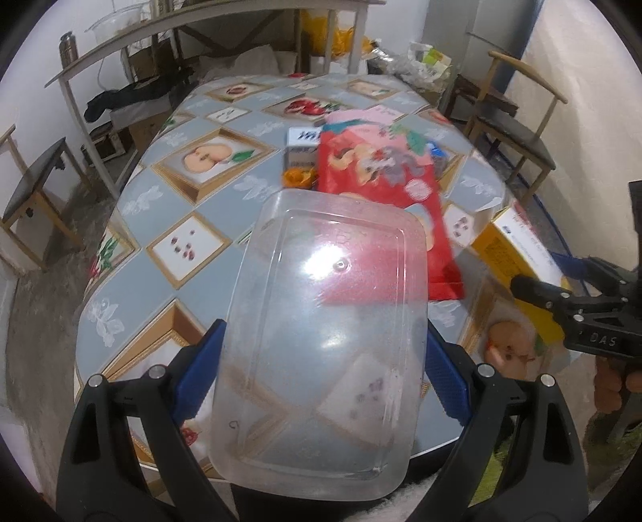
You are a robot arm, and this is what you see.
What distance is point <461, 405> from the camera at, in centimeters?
about 6.3 cm
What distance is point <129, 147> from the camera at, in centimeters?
about 110.1 cm
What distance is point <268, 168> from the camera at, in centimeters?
about 28.1 cm
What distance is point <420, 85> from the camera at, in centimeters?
about 111.6 cm
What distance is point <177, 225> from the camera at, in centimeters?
about 22.4 cm
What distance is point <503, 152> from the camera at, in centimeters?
about 131.1 cm
